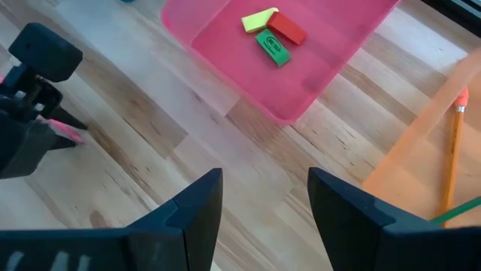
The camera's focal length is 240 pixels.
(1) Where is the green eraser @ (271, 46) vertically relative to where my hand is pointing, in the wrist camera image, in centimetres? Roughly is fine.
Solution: 5 up
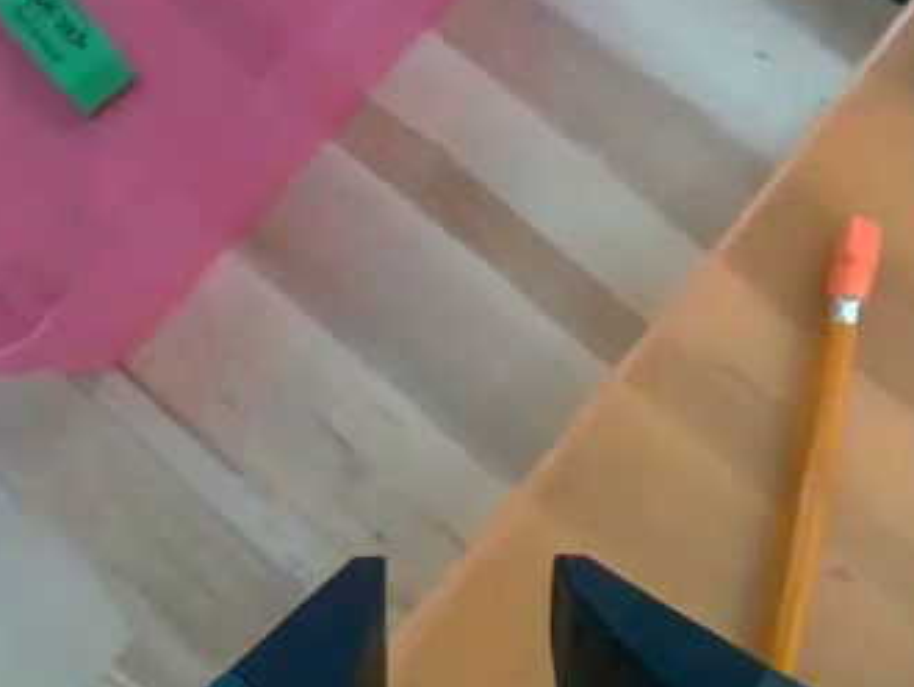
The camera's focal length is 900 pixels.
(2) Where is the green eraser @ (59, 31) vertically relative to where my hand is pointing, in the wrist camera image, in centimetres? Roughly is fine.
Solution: 8 up
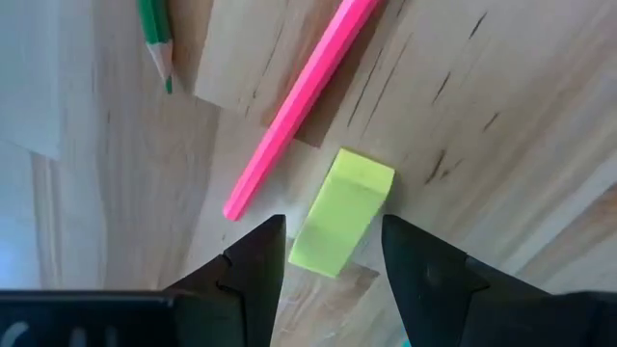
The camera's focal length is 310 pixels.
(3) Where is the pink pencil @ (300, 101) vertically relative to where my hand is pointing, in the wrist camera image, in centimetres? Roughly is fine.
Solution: 4 up
